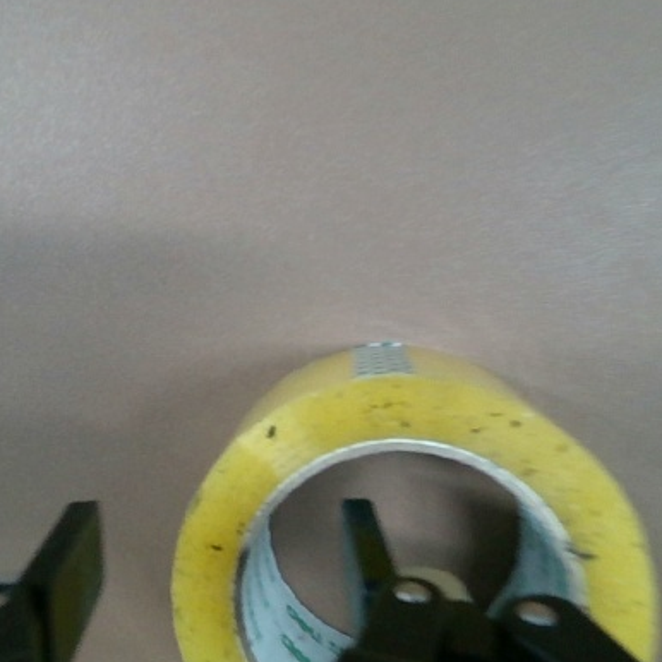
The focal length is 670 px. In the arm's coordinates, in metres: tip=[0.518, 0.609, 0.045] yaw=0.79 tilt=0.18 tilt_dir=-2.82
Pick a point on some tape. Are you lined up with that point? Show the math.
Tape: pixel (373, 398)
Spot straight below the gripper: (221, 527)
Gap right in the picture: about 0.037 m
Gap up in the picture: about 0.035 m
Picture right, in the arm's axes = (cos(yaw), sin(yaw)) = (cos(0.79), sin(0.79)) = (0.704, 0.710)
Picture up, in the arm's axes = (-sin(yaw), cos(yaw)) = (-0.710, 0.704)
Move = gap right * picture right + gap up * picture up = 0.037 * (0.704, 0.710) + 0.035 * (-0.710, 0.704) = (0.001, 0.051) m
New position = tip + move = (0.518, 0.609) + (0.001, 0.051) = (0.519, 0.660) m
Distance to move = sqrt(0.001^2 + 0.051^2) = 0.051 m
Lined up (within 0.02 m)? 0.051 >= 0.02, so no
